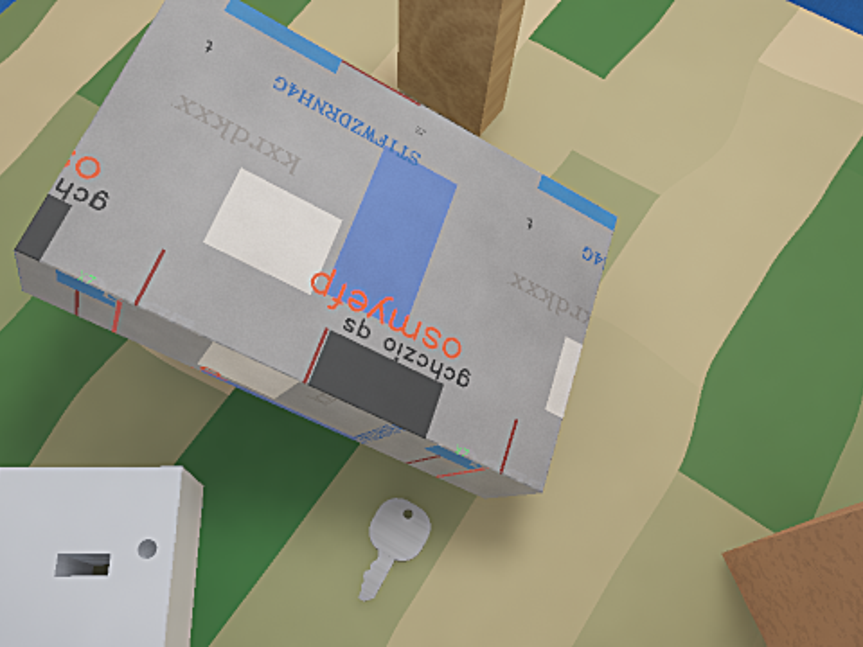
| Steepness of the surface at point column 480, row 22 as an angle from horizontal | 90 deg |
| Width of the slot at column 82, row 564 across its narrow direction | 0.8 cm |
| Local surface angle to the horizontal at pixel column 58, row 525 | 0 deg |
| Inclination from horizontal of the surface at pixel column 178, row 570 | 89 deg |
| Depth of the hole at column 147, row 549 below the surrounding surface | 0.9 cm |
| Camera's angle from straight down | 23 deg |
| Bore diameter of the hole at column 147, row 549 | 0.7 cm |
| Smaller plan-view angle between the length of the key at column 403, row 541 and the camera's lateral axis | 62 deg |
